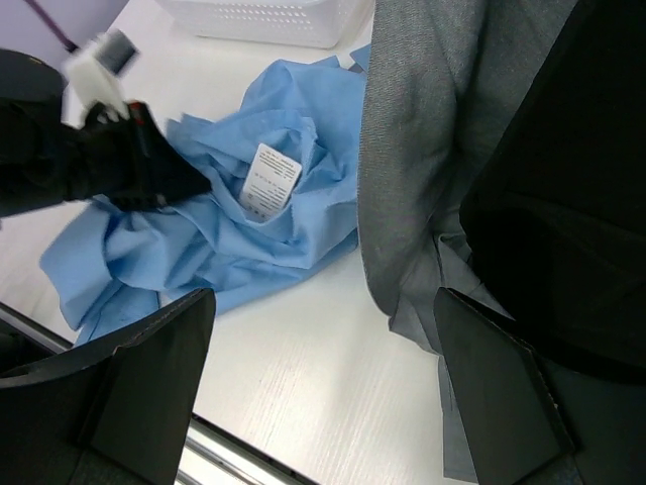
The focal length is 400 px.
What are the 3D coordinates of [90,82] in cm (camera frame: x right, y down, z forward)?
(-20.2, -14.0, 33.4)

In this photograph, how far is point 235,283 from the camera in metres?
0.435

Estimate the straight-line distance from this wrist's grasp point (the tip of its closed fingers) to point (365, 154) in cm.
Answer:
7.5

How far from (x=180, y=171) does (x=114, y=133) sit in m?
0.062

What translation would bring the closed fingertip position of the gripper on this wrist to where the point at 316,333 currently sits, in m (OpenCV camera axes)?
(-0.009, 0.071, 0.263)

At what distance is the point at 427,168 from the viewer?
0.210m

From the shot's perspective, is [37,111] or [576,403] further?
[37,111]

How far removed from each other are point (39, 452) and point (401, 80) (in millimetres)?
159

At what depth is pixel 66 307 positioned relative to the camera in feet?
1.272

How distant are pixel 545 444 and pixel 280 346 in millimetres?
360

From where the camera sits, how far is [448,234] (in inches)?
13.26

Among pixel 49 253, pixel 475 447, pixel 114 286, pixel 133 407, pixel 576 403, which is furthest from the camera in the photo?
pixel 114 286

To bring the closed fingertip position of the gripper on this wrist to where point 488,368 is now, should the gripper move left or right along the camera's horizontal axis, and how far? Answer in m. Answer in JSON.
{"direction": "right", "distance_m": 0.043}

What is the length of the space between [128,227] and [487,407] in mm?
373

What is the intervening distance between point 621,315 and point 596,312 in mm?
14

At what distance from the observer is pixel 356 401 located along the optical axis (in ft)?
1.232

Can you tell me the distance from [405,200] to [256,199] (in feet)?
0.680

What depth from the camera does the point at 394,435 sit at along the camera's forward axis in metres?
0.356

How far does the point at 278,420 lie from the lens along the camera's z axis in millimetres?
388

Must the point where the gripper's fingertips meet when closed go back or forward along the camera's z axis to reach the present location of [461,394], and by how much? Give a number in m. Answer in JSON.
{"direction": "back", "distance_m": 0.026}

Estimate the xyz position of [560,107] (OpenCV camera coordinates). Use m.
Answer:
(0.071, -0.042, 0.119)

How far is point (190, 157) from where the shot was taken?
384 millimetres

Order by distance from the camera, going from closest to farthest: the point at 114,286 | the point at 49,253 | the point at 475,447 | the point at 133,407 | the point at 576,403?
the point at 576,403 → the point at 133,407 → the point at 475,447 → the point at 49,253 → the point at 114,286

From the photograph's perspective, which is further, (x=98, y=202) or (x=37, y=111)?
(x=98, y=202)

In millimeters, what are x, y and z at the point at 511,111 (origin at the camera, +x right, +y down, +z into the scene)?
(85, -62, 181)

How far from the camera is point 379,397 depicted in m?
0.372

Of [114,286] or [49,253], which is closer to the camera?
[49,253]
